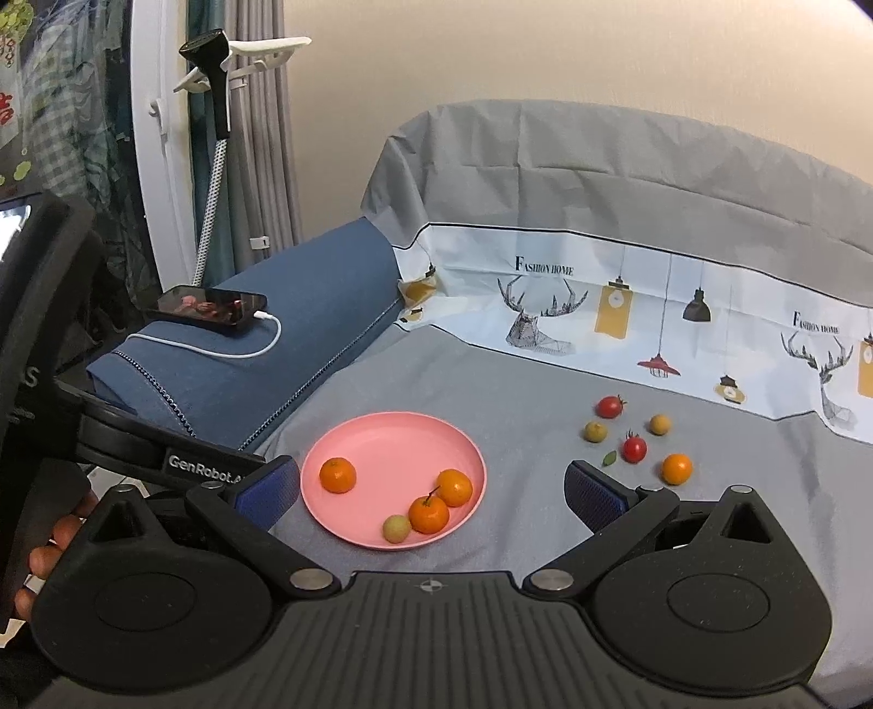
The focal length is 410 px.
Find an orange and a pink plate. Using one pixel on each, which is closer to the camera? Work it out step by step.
Orange: at (338, 476), depth ~ 41.1 cm
Pink plate: at (398, 451), depth ~ 47.3 cm
Comparison: 41.1 < 47.3
Closer: orange
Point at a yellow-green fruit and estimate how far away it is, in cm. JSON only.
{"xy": [595, 432], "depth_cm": 48.9}
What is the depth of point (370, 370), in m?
0.602
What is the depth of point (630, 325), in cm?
69.9
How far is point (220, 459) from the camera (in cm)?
15.2
